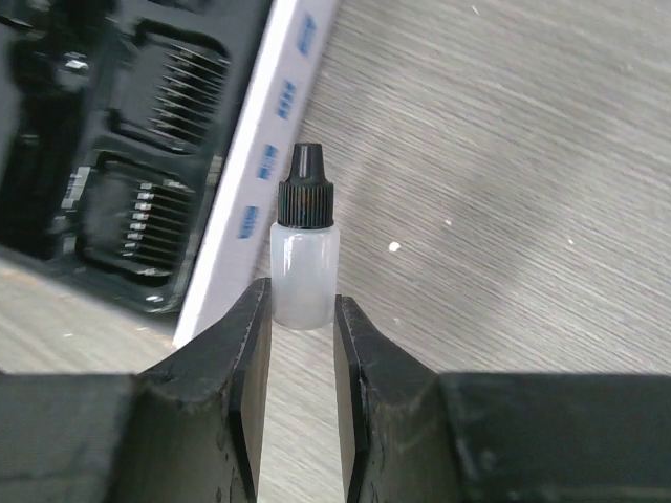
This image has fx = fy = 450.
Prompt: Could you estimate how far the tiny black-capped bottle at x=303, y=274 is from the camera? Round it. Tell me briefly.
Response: Close to 0.13m.

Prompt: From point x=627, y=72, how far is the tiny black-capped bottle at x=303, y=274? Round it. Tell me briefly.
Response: It comes to 0.19m.

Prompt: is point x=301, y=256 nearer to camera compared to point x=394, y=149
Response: Yes.

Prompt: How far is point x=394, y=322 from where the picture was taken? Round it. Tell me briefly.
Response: It's 0.23m away.

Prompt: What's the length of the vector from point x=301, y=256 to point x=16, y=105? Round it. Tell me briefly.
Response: ~0.18m

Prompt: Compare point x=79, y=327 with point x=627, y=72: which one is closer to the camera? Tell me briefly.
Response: Looks like point x=627, y=72.

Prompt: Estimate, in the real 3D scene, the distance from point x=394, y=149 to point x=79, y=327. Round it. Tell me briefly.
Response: They're about 0.21m apart.

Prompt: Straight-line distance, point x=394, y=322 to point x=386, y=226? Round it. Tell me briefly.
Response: Approximately 0.05m.

